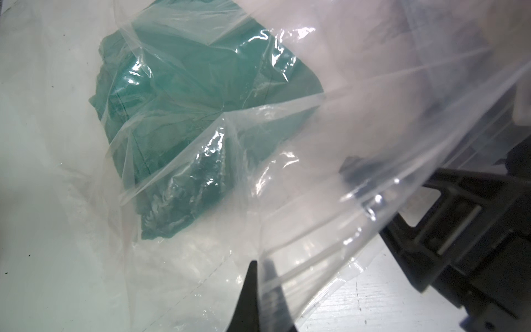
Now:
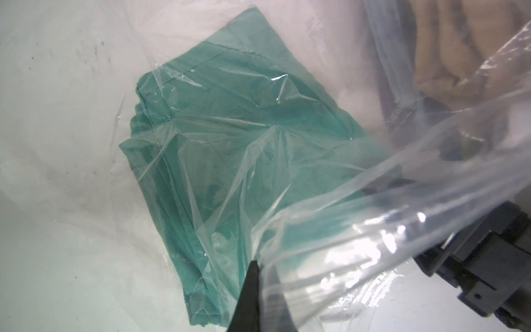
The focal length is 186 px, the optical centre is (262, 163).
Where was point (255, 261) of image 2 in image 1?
on the gripper
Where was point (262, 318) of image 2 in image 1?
on the gripper
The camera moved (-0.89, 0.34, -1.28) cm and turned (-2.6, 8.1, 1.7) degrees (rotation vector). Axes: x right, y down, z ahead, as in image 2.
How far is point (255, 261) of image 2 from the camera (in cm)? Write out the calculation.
Match in image 1: it moves with the camera, so can't triangulate
Depth by eye ≈ 9.1 cm
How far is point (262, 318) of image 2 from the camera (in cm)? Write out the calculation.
Match in image 1: it moves with the camera, so can't triangulate
Depth by eye ≈ 6.2 cm
